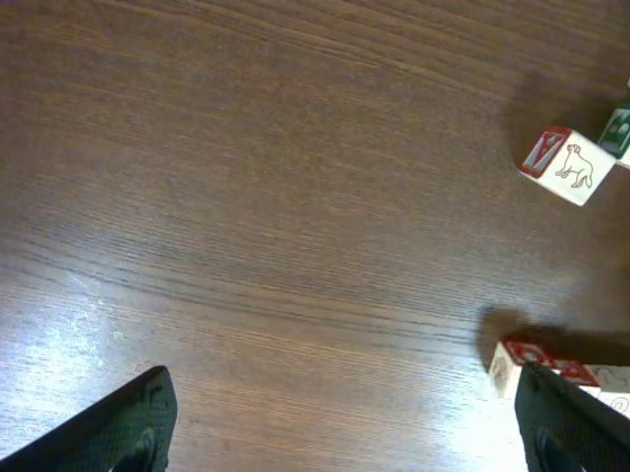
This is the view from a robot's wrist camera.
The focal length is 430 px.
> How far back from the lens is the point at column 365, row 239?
0.260 meters
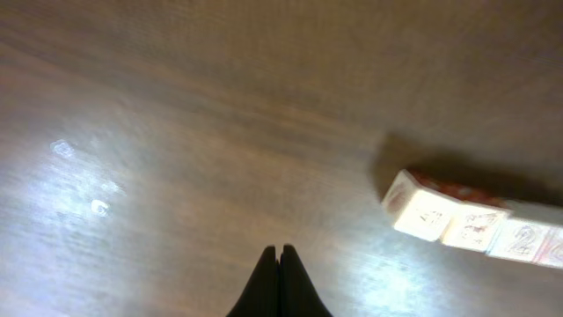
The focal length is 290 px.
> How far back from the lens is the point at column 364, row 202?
0.211 meters
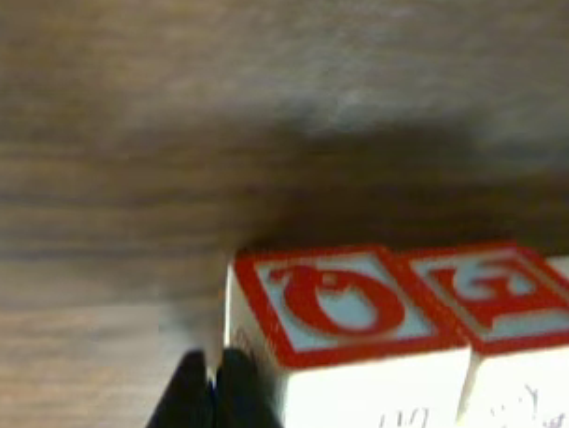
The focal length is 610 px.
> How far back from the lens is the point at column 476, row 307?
0.103 meters
